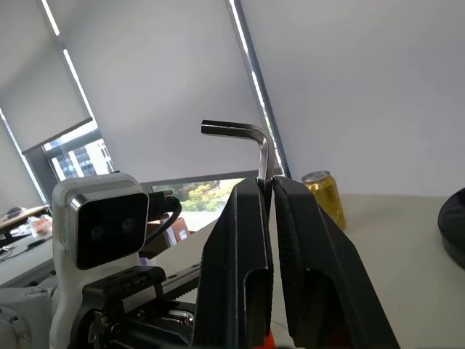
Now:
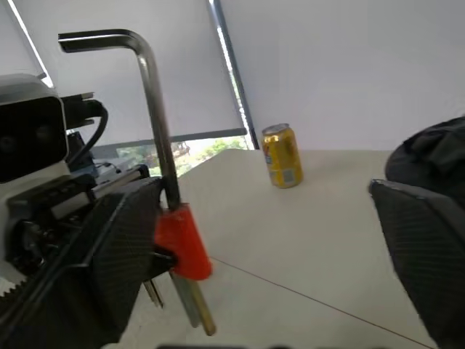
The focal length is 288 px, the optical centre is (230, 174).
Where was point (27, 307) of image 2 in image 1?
on the gripper
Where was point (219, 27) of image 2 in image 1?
[252, 71]
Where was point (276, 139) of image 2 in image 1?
[317, 188]
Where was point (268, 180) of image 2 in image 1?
hidden
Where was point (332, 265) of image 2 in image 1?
hidden
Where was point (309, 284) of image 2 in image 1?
out of view
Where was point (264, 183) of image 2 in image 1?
hidden
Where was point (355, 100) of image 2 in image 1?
[396, 140]
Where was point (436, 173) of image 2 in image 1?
out of view
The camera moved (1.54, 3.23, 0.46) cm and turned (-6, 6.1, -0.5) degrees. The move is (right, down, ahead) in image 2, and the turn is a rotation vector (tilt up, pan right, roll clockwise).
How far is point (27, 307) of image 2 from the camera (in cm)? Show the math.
Match in image 1: it moves with the camera, so can't triangulate
Depth by eye: about 5.1 cm
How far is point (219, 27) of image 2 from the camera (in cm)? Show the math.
Match in image 1: (252, 71)
Lens distortion: small
Corrected for the turn = (252, 71) rotated by (6, -6.1, 0.5) degrees = (223, 36)
Shift in y = 36 - 27 = 9 px, too small to triangulate
Depth by eye: about 87.3 cm
